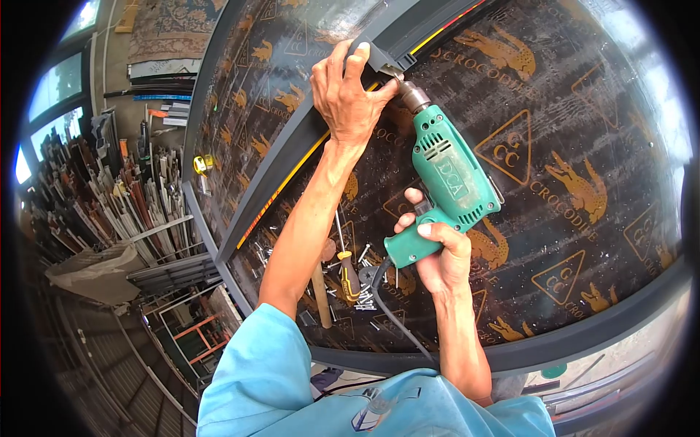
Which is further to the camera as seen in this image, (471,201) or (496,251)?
(496,251)

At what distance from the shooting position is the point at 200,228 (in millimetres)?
1022

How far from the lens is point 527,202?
0.22 m

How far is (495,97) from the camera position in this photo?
0.671 feet

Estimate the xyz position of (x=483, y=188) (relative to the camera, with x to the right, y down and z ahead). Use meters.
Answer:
(0.138, -0.030, 0.217)

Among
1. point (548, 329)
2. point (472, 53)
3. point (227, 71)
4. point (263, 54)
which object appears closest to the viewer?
point (472, 53)

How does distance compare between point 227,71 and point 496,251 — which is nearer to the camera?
point 496,251

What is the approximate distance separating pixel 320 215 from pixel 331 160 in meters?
0.07

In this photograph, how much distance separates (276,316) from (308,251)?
0.10 m

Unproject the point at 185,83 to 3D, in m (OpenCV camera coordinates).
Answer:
(-1.427, -1.099, 1.191)

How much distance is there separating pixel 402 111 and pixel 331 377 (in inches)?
99.98

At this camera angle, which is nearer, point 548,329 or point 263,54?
point 548,329

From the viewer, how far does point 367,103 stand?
238 mm

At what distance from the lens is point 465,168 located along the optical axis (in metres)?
0.21

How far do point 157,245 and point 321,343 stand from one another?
267.1 cm

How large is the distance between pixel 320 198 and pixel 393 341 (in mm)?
371

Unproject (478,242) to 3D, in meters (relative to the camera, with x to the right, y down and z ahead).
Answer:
(0.169, 0.038, 0.277)

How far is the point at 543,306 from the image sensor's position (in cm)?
22.7

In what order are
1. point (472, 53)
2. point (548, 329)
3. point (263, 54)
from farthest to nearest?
point (263, 54), point (548, 329), point (472, 53)

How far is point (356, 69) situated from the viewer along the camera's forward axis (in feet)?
0.65

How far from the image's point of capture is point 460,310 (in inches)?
9.89

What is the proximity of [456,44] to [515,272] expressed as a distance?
1.046 feet

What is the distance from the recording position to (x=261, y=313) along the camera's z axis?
228 mm
